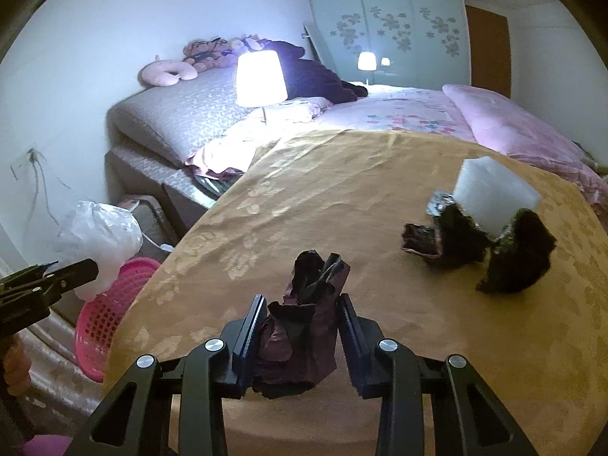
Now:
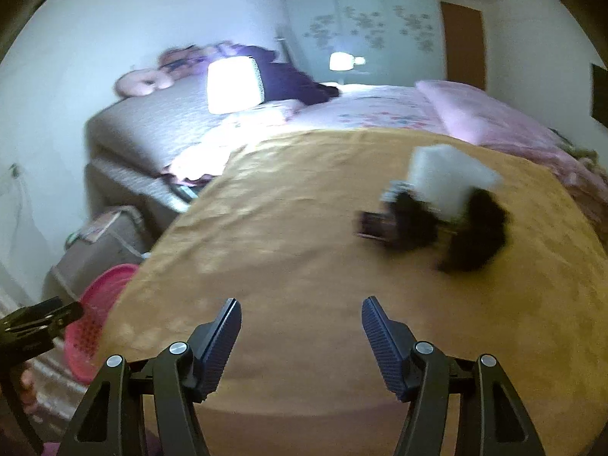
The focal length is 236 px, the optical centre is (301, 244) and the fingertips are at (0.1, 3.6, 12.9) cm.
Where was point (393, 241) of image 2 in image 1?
[436, 257]
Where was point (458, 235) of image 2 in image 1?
[497, 254]
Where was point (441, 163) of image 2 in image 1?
[485, 178]
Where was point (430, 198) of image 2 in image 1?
[471, 212]
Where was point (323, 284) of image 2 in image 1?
[361, 299]
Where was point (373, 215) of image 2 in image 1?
[415, 227]
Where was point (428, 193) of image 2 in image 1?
[469, 207]
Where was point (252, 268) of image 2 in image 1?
[286, 277]
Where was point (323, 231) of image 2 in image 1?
[362, 241]
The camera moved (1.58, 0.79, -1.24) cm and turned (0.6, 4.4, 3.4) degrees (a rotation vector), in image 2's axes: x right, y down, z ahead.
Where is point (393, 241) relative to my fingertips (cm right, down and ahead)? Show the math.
Match in image 1: (436, 257)
Lens distortion: too large to triangulate
Estimated depth ≈ 15.8 cm
Right of the camera ≈ 6.5 cm
Down from the camera ≈ -0.2 cm
Offset = (right, down, depth) - fingertips = (6.5, -0.2, 15.8) - (0.1, 3.6, 12.9) = (6.4, -3.8, 2.9) cm
Would closing now pinch that exact spot? no
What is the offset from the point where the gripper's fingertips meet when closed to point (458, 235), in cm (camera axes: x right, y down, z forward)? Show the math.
Match in image 1: (497, 254)
Lens distortion: too large to triangulate
Estimated depth ≈ 13.6 cm
Right of the camera ≈ 10.7 cm
Down from the camera ≈ -0.6 cm
Offset = (right, down, depth) - fingertips = (10.7, -0.6, 13.6) - (0.1, 3.6, 12.9) = (10.6, -4.2, 0.7) cm
Would closing now pinch that exact spot? no
